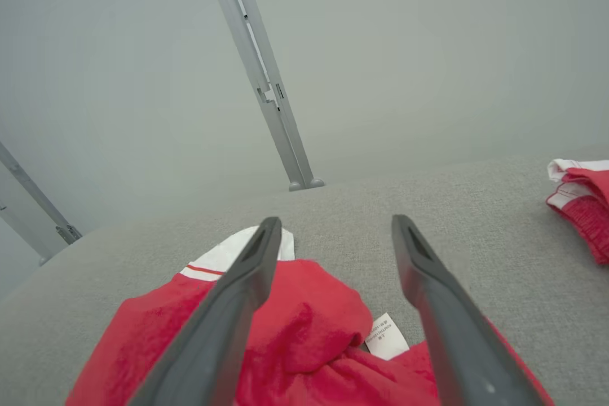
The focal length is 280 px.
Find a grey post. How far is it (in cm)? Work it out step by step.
Pixel: (283, 119)
Opposite edges: (256, 98), (284, 87)
Size in the image = sqrt((284 - 256)**2 + (98 - 87)**2) = 30 px
Physical size ~ 7.5 cm
Depth = focal length * physical size / size in the image = 280 * 7.5 / 30 = 70.0 cm
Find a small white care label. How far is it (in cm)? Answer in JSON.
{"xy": [386, 344], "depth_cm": 20.1}
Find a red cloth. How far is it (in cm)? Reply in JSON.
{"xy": [309, 367], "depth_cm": 17.6}
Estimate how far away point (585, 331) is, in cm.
17.5
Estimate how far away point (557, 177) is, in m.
0.234
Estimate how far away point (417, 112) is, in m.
0.642
